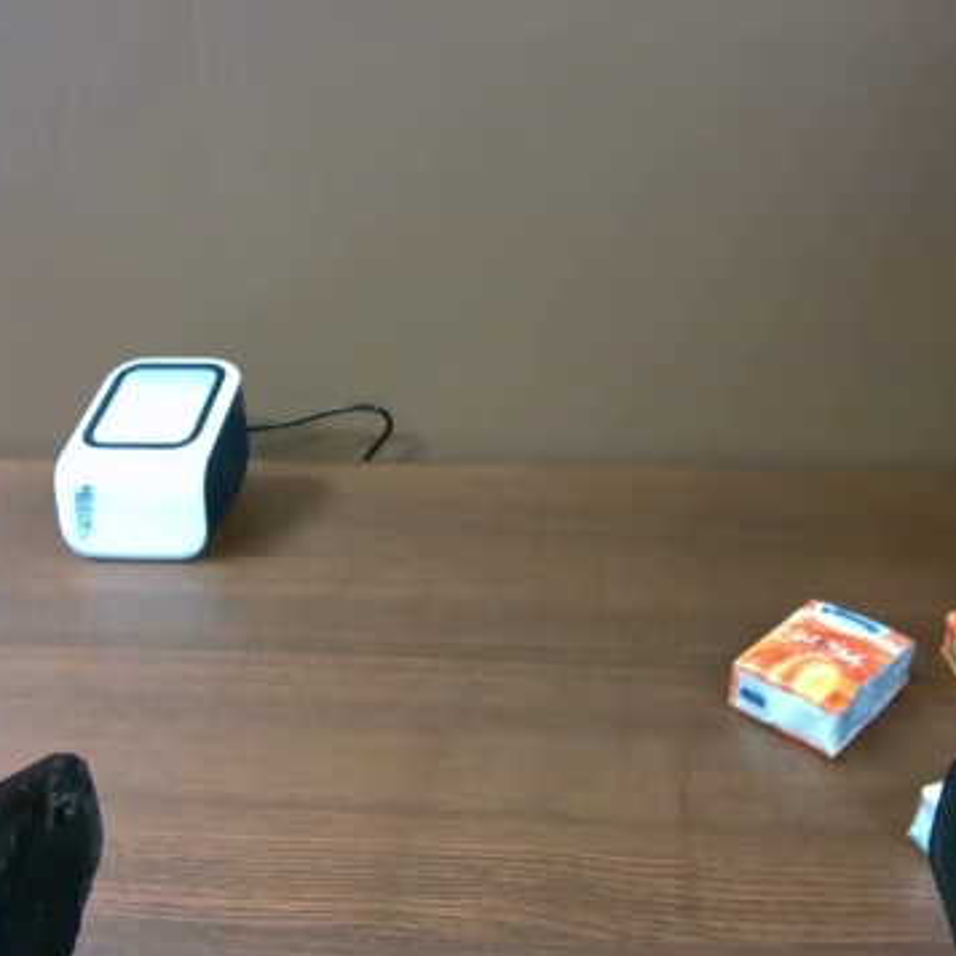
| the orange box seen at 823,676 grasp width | 6 centimeters |
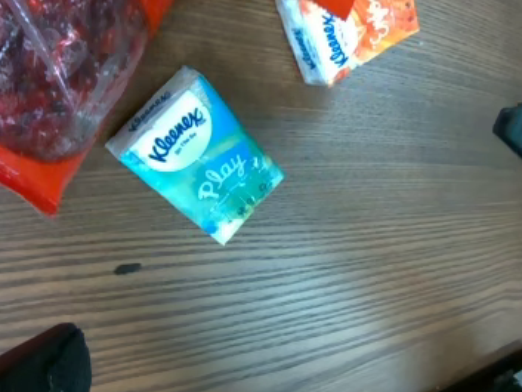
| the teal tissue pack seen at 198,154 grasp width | 5 centimeters |
